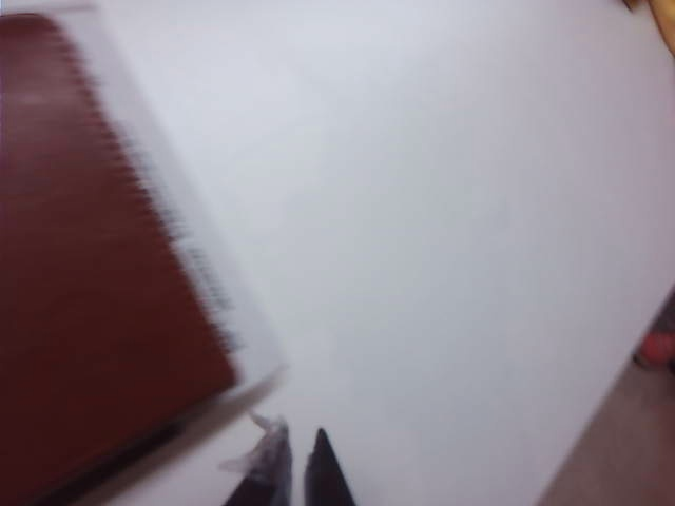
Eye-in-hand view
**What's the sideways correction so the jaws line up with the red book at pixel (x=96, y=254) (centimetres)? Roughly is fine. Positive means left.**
+7

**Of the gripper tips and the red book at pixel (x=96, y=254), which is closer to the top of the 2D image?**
the red book at pixel (x=96, y=254)

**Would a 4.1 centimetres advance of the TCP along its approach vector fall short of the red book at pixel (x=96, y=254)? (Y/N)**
Y

